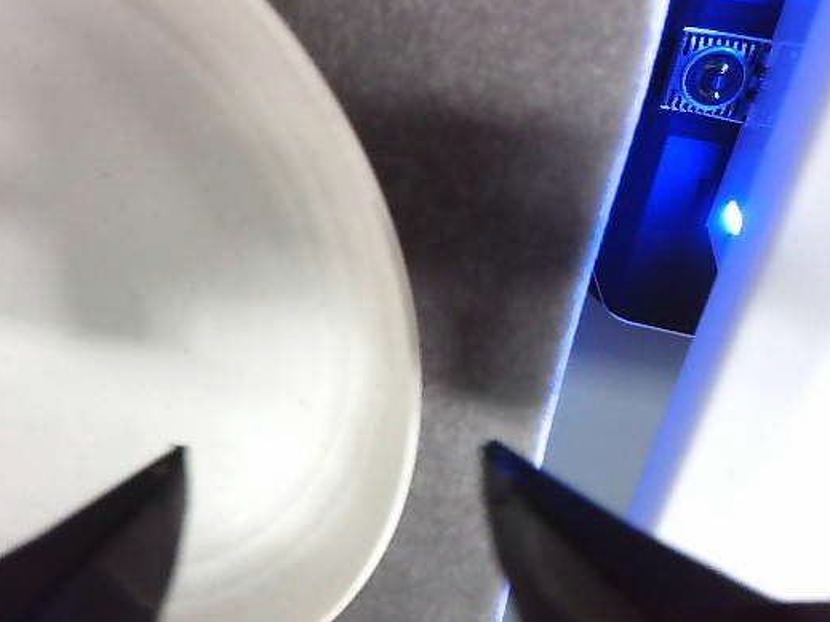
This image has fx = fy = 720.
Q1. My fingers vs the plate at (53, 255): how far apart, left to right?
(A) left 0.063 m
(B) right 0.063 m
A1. (A) left 0.063 m

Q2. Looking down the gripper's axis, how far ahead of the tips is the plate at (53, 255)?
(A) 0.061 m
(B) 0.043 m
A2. (B) 0.043 m

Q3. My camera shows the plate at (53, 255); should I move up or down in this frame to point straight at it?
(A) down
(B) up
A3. (B) up

